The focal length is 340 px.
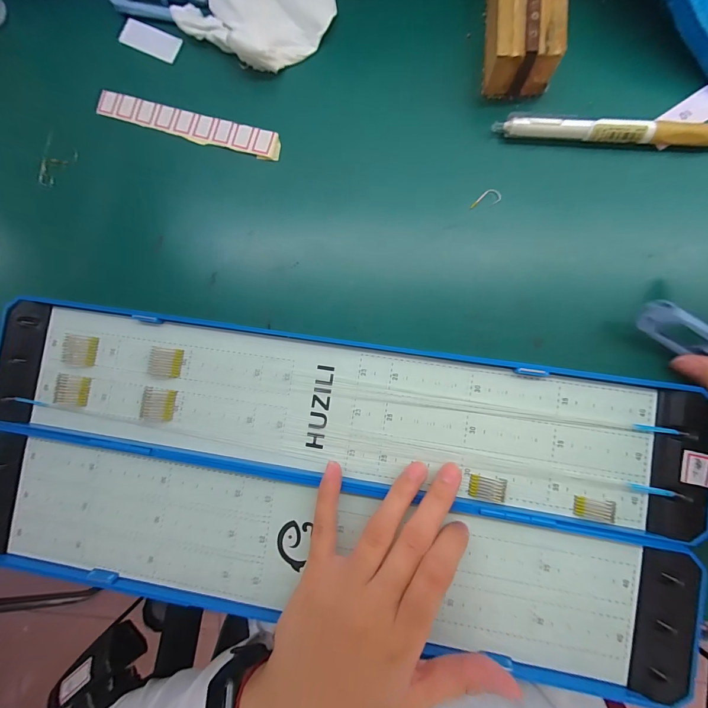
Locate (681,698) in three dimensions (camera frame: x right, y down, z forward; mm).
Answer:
(177, 186, 182)

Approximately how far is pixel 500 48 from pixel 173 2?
0.224m

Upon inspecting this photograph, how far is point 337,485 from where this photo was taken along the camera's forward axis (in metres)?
0.198

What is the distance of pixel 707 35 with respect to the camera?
19.5 centimetres

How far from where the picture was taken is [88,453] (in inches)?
8.86

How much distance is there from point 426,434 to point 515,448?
5.4 cm

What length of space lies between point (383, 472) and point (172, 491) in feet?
0.455

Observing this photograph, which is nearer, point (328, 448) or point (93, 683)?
point (328, 448)

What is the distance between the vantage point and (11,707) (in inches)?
46.32

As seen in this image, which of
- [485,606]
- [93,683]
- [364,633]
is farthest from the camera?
[93,683]

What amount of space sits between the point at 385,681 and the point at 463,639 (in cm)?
5.9

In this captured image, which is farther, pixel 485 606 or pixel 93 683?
pixel 93 683

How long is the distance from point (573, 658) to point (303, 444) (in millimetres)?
199

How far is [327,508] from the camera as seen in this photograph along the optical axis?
0.641 ft

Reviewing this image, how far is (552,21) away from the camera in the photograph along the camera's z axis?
0.192 metres

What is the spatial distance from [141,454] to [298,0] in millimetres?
316

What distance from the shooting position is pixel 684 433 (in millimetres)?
192

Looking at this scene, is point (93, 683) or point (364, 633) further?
point (93, 683)

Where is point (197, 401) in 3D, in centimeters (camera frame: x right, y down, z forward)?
(-10.4, 3.2, 22.3)

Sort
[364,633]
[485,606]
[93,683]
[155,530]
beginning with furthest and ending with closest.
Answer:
1. [93,683]
2. [155,530]
3. [485,606]
4. [364,633]

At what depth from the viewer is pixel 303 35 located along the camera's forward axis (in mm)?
228

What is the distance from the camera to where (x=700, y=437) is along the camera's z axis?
190 mm

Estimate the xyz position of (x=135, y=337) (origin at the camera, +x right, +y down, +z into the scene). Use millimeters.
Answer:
(-146, -11, 225)
